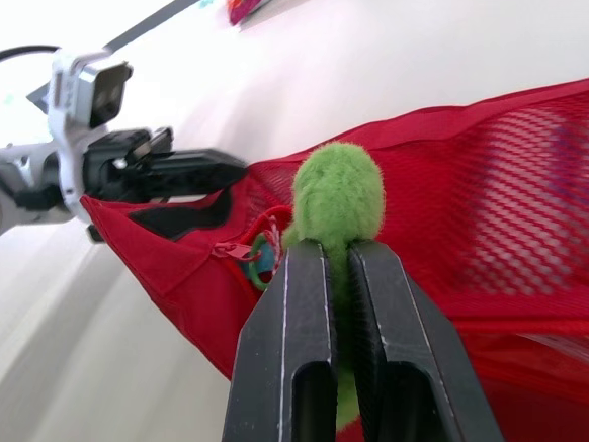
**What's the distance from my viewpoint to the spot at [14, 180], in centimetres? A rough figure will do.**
Approx. 27 centimetres

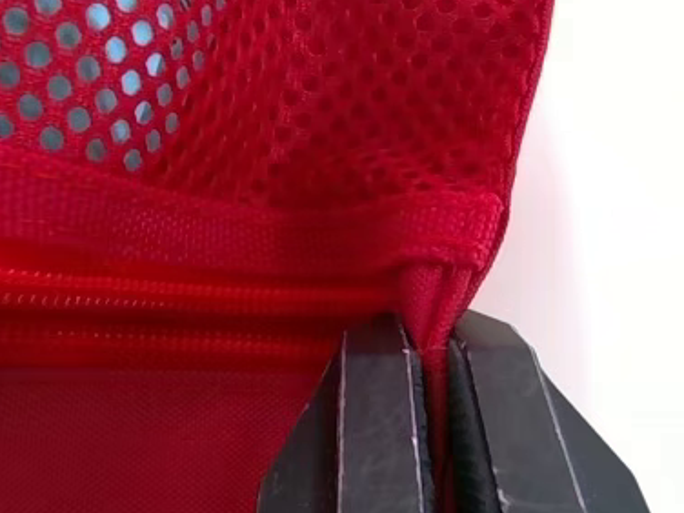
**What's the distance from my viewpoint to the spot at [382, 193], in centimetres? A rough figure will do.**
Approx. 10 centimetres

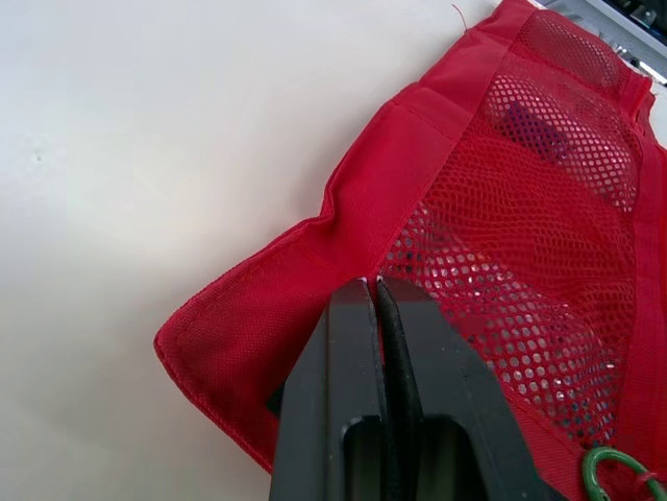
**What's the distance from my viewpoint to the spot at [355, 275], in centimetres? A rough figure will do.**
Approx. 11 centimetres

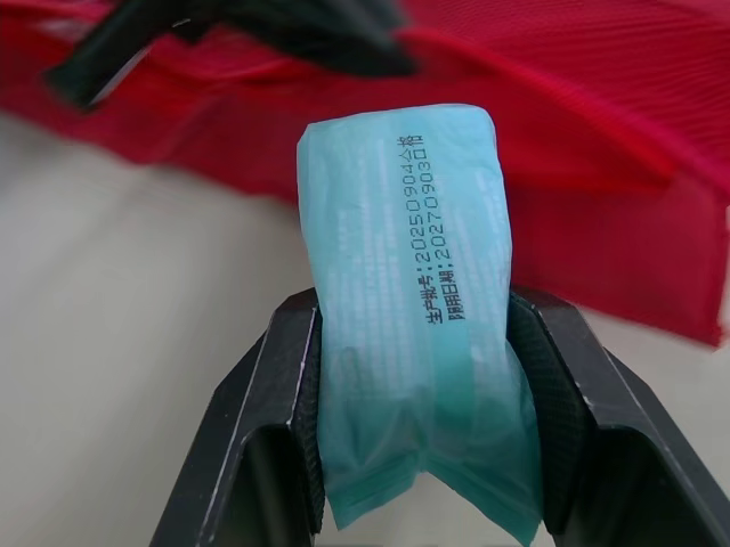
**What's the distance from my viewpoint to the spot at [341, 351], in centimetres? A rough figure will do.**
Approx. 7 centimetres

